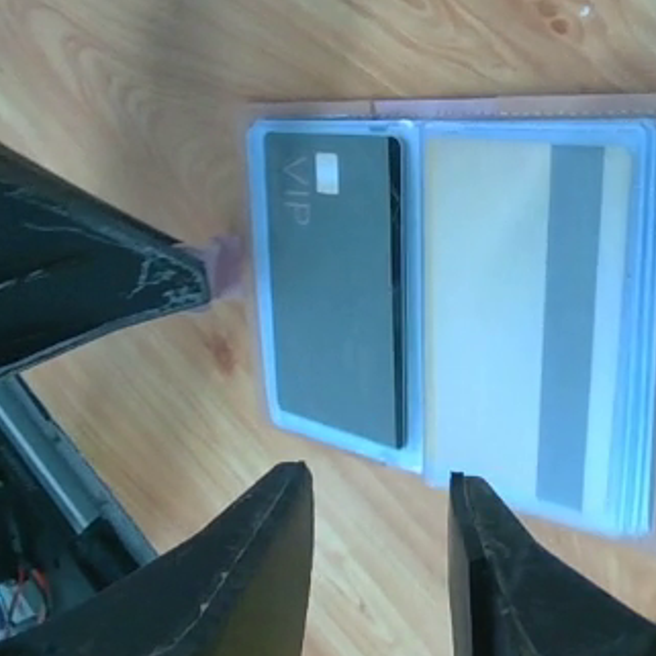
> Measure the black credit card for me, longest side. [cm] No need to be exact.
about 8 centimetres
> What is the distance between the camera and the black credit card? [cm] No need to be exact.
about 24 centimetres
